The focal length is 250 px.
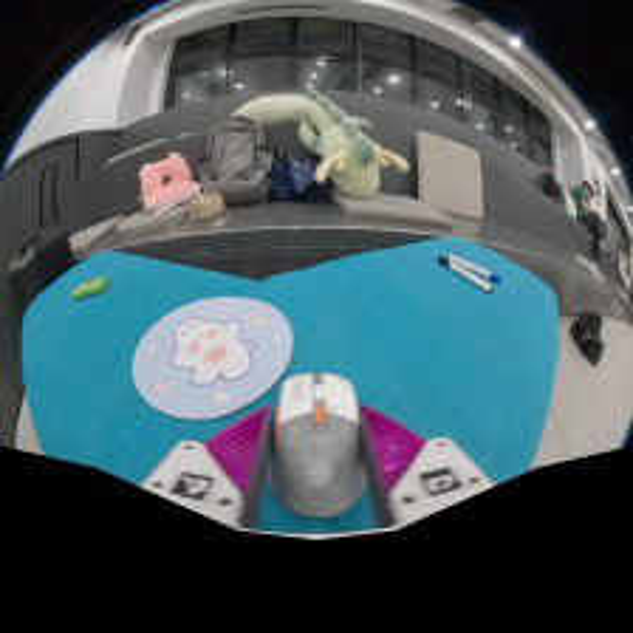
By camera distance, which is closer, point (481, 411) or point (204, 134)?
point (481, 411)

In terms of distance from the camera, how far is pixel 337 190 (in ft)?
3.563

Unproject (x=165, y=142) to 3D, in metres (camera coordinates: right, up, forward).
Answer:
(-0.803, 0.916, 0.857)

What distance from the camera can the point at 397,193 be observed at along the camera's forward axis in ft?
3.913

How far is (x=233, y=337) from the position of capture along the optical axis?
281 millimetres

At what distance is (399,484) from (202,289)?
1.306 feet

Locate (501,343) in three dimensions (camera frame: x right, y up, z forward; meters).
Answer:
(0.272, -0.041, 0.287)

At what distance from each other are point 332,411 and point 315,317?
19.5cm

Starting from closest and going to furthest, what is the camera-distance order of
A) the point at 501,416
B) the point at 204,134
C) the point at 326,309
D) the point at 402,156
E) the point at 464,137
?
the point at 501,416, the point at 326,309, the point at 204,134, the point at 402,156, the point at 464,137

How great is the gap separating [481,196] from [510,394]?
4.744 feet

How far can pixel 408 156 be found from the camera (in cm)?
106.3

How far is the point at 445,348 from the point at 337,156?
82.2cm

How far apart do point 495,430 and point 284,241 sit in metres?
0.693

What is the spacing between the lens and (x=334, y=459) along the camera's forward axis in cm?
11.2

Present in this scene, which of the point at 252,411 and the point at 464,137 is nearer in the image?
the point at 252,411

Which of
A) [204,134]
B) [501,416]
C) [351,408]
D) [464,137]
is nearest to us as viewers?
[351,408]

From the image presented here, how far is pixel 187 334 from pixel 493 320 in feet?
1.501

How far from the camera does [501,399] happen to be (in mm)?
209

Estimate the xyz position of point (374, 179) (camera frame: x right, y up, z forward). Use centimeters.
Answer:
(24.0, 56.9, 90.3)

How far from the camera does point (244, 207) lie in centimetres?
95.7

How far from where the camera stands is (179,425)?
0.598 ft

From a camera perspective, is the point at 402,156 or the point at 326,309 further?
the point at 402,156

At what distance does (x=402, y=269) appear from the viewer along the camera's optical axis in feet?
1.511
